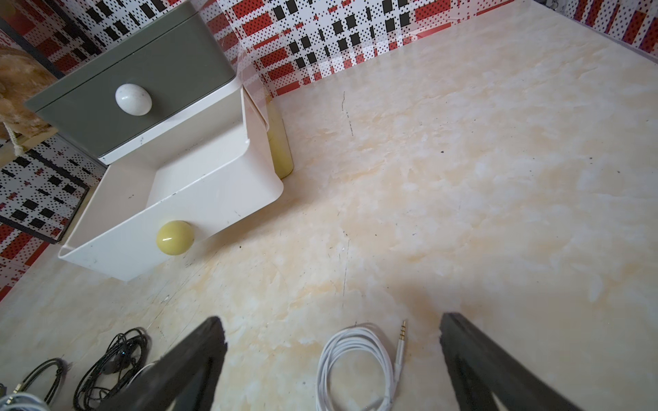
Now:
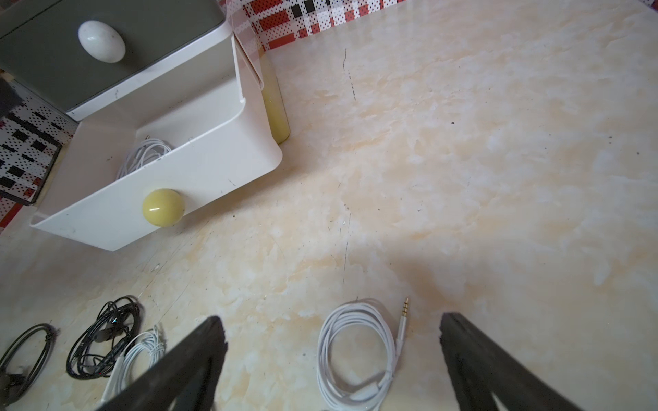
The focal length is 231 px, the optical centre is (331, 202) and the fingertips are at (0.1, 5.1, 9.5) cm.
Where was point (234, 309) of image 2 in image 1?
[237, 338]
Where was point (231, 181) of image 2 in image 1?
[236, 211]
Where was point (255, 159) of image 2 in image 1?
[258, 191]
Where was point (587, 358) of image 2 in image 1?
[588, 377]
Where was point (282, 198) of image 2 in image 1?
[285, 228]
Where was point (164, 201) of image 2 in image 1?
[176, 231]
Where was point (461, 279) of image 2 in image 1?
[456, 300]
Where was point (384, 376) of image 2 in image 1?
[382, 402]
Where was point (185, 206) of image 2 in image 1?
[195, 236]
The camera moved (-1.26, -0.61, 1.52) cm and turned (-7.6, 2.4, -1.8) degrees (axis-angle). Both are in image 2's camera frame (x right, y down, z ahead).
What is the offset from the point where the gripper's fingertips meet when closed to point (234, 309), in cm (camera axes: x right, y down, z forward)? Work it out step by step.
Same point in image 1: (237, 338)
Lens distortion: small, but non-square pixels can throw off triangulation
Depth: about 23.6 cm
Right of the camera: about -9.9 cm
Down from the camera: about 10.3 cm
Offset = (right, down, depth) - fingertips = (-9.9, 10.3, 23.6) - (0.1, 5.1, 9.5) = (-10.0, 5.2, 14.1) cm
Between the fingers? no
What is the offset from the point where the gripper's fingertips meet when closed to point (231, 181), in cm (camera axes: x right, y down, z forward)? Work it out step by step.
Same point in image 1: (236, 211)
Lens distortion: small
Corrected for the turn = (236, 211) rotated by (7.6, -2.4, 1.8) degrees = (224, 177)
Disparity in x = 224 - 231 = -7 px, too small to triangulate
Depth: about 20.6 cm
Right of the camera = (x - centre x) * depth / focal length = (231 - 331) * 20.6 / 231 = -8.9 cm
Down from the camera = (y - centre y) * depth / focal length = (181 - 202) * 20.6 / 231 = -1.9 cm
Offset = (right, down, depth) - fingertips = (-8.9, -1.9, 20.6) - (0.1, 5.1, 9.5) = (-9.0, -7.0, 11.1) cm
Between the fingers? no
